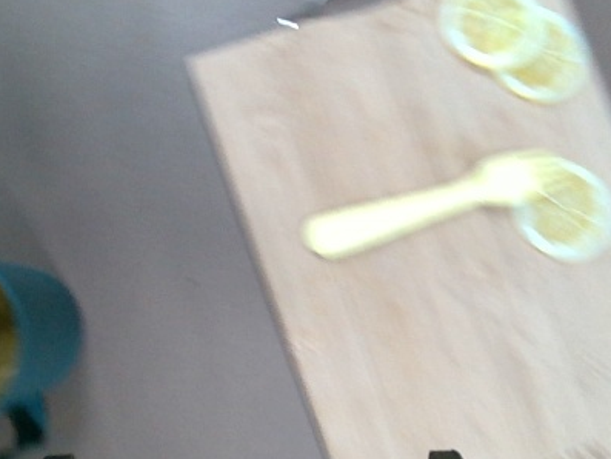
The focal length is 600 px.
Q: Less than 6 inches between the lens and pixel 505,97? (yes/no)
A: No.
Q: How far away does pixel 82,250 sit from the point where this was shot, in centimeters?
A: 35.3 centimeters.
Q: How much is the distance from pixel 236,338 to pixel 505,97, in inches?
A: 8.6 inches.
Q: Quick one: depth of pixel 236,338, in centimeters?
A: 35.2 centimeters.
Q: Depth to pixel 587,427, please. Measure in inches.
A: 13.6 inches.
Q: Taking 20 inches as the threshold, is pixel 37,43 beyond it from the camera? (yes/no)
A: No.
